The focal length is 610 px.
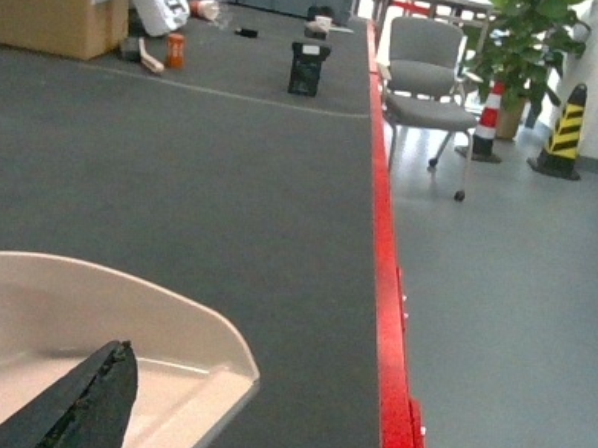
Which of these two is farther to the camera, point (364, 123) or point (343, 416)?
point (364, 123)

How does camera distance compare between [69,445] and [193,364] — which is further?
[193,364]

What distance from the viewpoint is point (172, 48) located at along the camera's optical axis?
1.64 meters

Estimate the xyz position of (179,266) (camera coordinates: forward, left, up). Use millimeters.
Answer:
(750, 144, -52)

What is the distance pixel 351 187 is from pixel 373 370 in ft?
1.63

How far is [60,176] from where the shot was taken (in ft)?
3.04

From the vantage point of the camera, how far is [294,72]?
1604mm

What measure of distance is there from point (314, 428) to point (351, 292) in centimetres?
24.9

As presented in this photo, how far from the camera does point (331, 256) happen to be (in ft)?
2.74

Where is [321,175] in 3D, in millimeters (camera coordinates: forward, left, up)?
(1099, -42, 88)

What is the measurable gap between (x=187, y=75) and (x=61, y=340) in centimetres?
135.1

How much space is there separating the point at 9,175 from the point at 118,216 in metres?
0.20

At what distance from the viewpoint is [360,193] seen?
1.05 metres

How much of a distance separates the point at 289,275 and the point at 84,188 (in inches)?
13.64

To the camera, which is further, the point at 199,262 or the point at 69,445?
the point at 199,262

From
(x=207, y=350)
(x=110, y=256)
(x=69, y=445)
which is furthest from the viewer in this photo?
(x=110, y=256)

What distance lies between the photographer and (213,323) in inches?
13.00

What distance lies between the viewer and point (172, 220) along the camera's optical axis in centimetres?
85.6

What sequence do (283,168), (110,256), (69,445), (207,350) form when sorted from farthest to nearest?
(283,168)
(110,256)
(207,350)
(69,445)

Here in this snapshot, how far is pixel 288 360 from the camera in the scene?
621mm

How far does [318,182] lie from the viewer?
106.7 centimetres

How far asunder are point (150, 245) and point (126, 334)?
1.506 feet

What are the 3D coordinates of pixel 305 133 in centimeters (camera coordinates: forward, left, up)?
(132.3, -1.4, 19.5)
